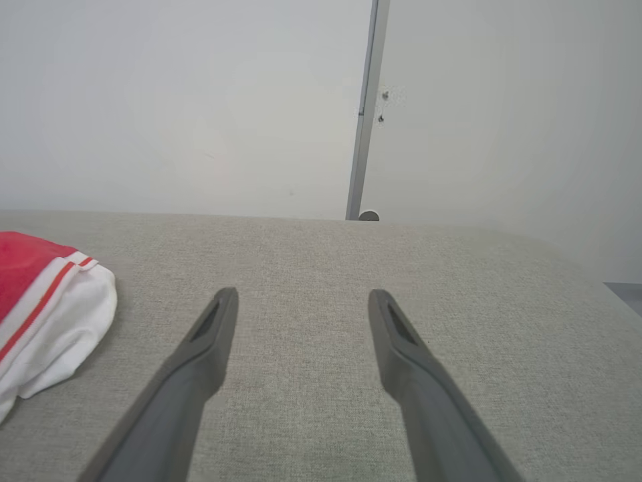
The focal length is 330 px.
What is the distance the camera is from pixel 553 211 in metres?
0.73

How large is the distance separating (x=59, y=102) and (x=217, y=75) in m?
0.25

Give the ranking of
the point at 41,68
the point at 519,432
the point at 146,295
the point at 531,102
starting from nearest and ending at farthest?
the point at 519,432 → the point at 146,295 → the point at 41,68 → the point at 531,102

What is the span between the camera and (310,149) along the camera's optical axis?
56.5 centimetres

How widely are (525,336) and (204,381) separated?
25.5 centimetres

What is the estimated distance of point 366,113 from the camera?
1.908 feet

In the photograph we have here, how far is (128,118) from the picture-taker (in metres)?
0.52

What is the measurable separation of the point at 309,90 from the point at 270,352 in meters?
0.44

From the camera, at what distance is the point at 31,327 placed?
0.17 meters

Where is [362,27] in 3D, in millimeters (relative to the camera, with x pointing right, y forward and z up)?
(57, 491, 302)

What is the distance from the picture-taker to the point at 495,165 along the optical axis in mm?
670

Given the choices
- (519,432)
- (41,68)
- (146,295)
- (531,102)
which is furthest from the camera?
(531,102)

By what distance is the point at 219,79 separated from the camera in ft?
1.66

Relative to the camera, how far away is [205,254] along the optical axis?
30.2cm

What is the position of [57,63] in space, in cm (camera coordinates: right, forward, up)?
(-39.2, 47.3, 26.4)

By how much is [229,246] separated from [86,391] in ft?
0.57

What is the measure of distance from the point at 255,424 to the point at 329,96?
0.49m

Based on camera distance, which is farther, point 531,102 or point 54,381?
point 531,102

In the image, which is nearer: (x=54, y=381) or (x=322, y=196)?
(x=54, y=381)

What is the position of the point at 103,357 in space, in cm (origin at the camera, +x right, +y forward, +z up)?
(-13.6, 19.2, -7.2)

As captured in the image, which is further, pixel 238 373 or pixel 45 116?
pixel 45 116

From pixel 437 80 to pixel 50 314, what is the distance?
2.061ft

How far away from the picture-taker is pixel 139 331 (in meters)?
0.21
